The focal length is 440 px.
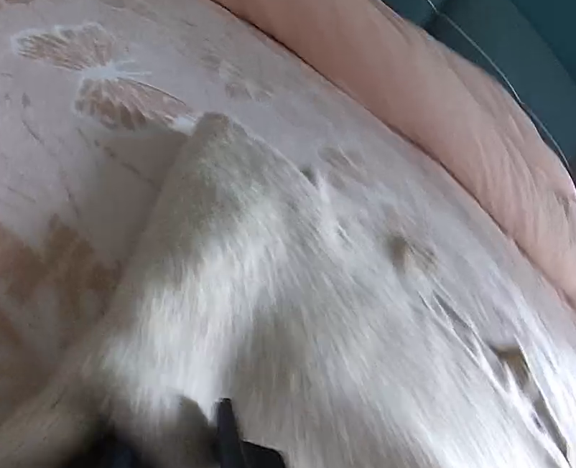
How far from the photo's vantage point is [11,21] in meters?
0.189

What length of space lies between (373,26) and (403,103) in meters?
0.152

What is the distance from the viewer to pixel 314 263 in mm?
214

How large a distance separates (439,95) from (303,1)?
32.2 centimetres

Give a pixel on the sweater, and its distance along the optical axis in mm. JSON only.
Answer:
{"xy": [246, 280], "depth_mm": 165}

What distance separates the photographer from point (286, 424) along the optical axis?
0.138m

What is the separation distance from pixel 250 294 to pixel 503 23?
177.4 cm

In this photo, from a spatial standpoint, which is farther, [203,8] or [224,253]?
[203,8]

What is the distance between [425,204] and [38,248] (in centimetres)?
44.6

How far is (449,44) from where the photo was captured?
146.3 cm

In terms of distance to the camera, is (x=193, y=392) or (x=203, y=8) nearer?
(x=193, y=392)

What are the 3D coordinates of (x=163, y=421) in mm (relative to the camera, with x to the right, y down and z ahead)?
(-31, 48, 103)

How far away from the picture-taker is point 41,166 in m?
0.142

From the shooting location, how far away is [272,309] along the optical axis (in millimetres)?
168

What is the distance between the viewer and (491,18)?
4.687ft

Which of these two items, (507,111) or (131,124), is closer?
(131,124)

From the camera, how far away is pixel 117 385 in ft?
0.331

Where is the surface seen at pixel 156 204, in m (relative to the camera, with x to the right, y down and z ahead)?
(-0.052, -0.012, 0.171)
